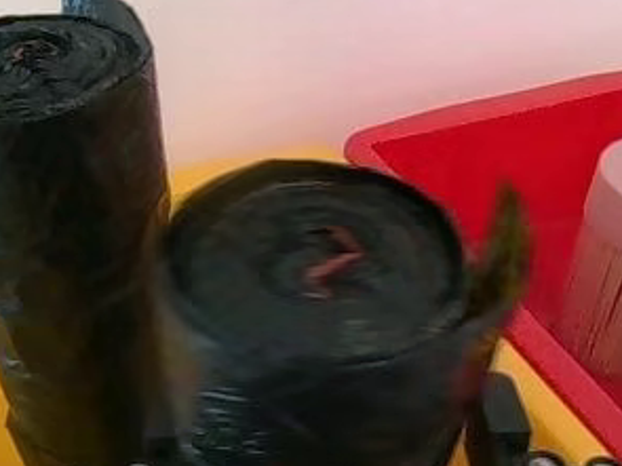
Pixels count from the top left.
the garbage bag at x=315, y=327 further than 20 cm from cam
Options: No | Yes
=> No
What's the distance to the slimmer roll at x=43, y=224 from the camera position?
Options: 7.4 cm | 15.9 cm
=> 15.9 cm
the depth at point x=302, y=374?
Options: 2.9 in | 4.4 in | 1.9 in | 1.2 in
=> 4.4 in
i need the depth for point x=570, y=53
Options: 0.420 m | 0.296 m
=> 0.420 m
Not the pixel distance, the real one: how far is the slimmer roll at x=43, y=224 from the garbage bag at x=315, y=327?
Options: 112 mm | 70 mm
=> 70 mm
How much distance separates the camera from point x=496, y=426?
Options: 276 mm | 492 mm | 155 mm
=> 155 mm
